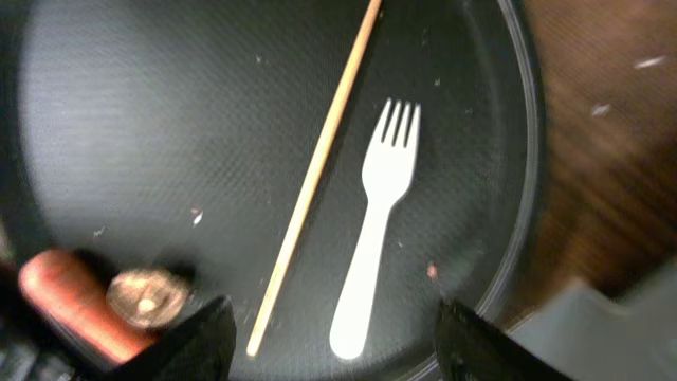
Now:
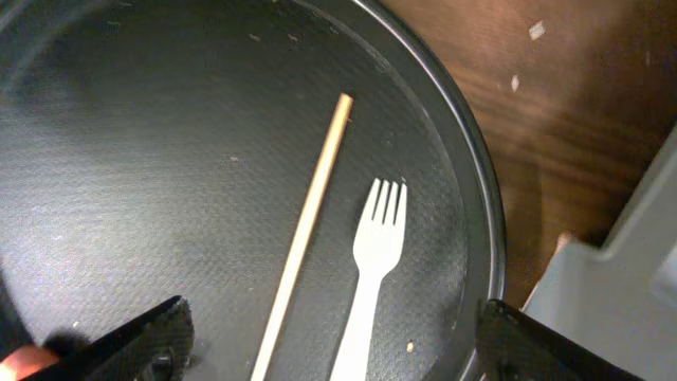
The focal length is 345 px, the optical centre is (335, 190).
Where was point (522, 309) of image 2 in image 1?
[507, 330]
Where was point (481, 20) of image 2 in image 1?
[595, 30]
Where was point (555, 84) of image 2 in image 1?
[642, 125]
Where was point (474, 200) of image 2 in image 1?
[507, 212]
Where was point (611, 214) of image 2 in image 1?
[637, 274]
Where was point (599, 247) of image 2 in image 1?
[611, 298]
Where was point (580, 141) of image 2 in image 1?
[639, 192]
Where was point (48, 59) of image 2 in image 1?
out of view
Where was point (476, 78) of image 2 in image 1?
[562, 90]
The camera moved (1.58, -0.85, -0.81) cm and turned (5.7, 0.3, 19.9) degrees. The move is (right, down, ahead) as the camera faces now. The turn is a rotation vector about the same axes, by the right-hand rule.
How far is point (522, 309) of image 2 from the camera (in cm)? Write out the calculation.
Match in image 1: (507, 330)
Lens distortion: small
With the camera's turn undone = (507, 330) rotated by (-5.7, -0.3, -19.9) degrees = (556, 300)
Parallax in x = 556 - 522 = 34 px
Pixels from centre = 556 - 335 = 221 px
Depth = (focal length * move right - pixels from centre * move ahead) / parallax = (345 * 1.58 - 221 * (-0.81)) / 34 = (545.1 - (-179.01)) / 34 = 724.11 / 34 = 21.3 cm
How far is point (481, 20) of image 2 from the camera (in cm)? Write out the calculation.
Match in image 1: (595, 30)
Lens distortion: small
With the camera's turn undone = (595, 30) rotated by (-5.7, -0.3, -19.9) degrees = (519, -3)
Parallax in x = 519 - 481 = 38 px
Pixels from centre = 519 - 335 = 184 px
Depth = (focal length * move right - pixels from centre * move ahead) / parallax = (345 * 1.58 - 184 * (-0.81)) / 38 = (545.1 - (-149.04)) / 38 = 694.14 / 38 = 18.3 cm
